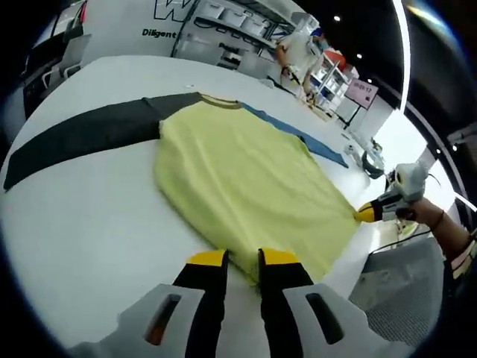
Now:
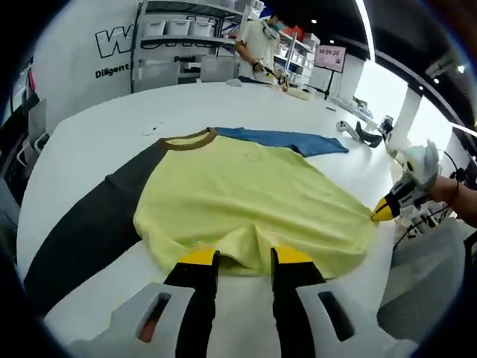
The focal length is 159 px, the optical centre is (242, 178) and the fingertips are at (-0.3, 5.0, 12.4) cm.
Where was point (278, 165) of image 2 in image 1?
[285, 144]
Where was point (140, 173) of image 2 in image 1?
[174, 105]
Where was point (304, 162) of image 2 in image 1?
[307, 152]
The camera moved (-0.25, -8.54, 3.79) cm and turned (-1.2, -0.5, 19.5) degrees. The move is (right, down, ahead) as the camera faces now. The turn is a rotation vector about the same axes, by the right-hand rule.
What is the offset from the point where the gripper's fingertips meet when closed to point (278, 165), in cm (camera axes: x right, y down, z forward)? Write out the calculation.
In image 1: (285, 144)
Lens distortion: too large to triangulate
Depth by eye ≈ 29.9 cm
Right of the camera = (x - centre x) × depth / focal length = (278 - 242) × 29.9 / 159 = 6.8 cm
Down from the camera = (y - centre y) × depth / focal length = (165 - 178) × 29.9 / 159 = -2.4 cm
From the fingertips = (right, down, depth) - fingertips = (6.8, -2.4, 29.9) - (-0.3, 5.0, 12.4) = (7.1, -7.4, 17.5) cm
Between the fingers? no
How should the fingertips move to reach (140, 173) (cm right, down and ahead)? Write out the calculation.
In image 1: (174, 105)
Lens distortion: too large to triangulate
Depth by eye ≈ 22.1 cm
Right of the camera ≈ -16.7 cm
Down from the camera ≈ -0.8 cm
From the fingertips = (right, down, depth) - fingertips = (-16.7, -0.8, 22.1) - (-0.3, 5.0, 12.4) = (-16.4, -5.8, 9.7) cm
Between the fingers? no
